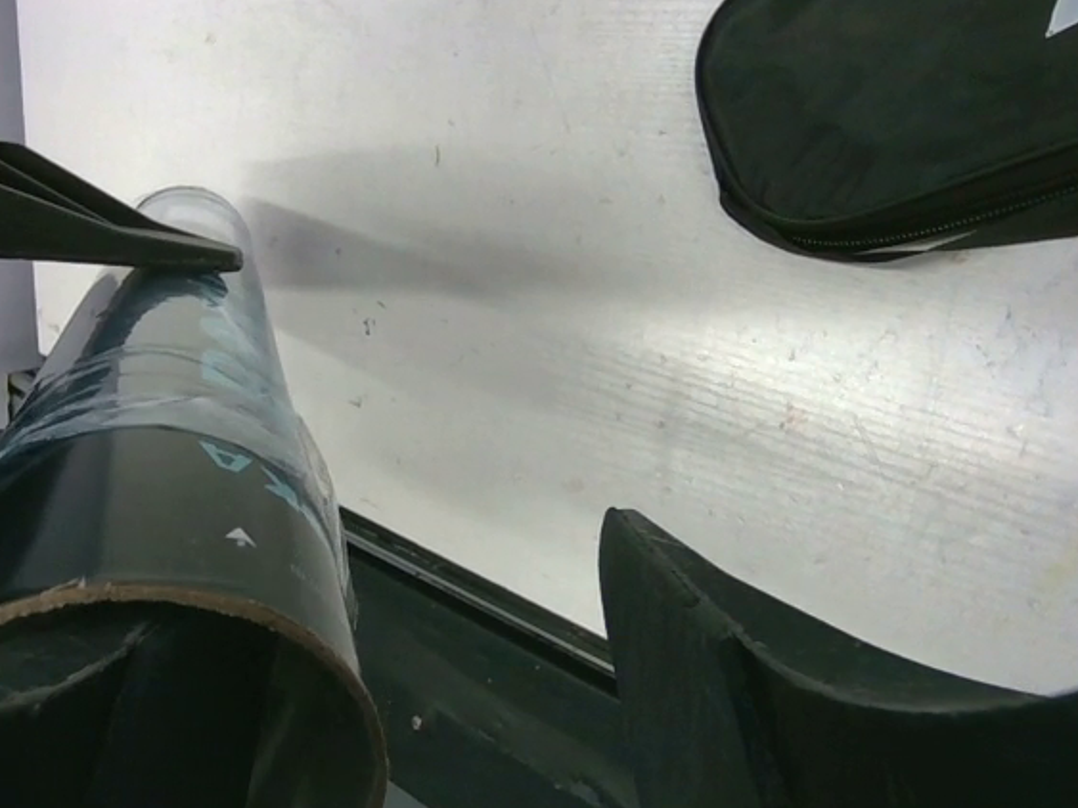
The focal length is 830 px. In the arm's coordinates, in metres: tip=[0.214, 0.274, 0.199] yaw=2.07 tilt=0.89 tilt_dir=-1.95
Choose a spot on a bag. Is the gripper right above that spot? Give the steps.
Bag: at (956, 106)
Where the gripper would land: (786, 373)
Offset right in the picture ≈ 0.047 m
Offset up in the picture ≈ 0.087 m
Picture right, in the arm's axes = (cos(yaw), sin(yaw)) = (cos(2.07), sin(2.07)) = (-0.479, 0.878)
Picture up, in the arm's axes = (-sin(yaw), cos(yaw)) = (-0.878, -0.479)
Move = offset right × picture right + offset up × picture up = 0.047 × (-0.479, 0.878) + 0.087 × (-0.878, -0.479) = (-0.099, 0.000) m
Goal = tip + move = (0.214, 0.274) + (-0.099, 0.000) = (0.115, 0.274) m
Length of the move = √((-0.099)² + 0.000²) = 0.099 m
Lined up (within 0.02 m)? 0.099 ≥ 0.02, so no
